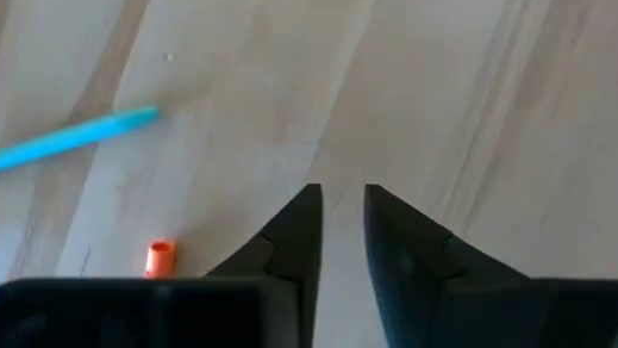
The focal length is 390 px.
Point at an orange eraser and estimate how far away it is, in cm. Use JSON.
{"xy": [160, 259], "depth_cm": 15.9}
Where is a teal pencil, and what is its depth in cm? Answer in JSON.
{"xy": [49, 145], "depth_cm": 16.1}
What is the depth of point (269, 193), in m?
0.16
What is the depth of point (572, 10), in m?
0.14
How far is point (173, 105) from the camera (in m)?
0.16
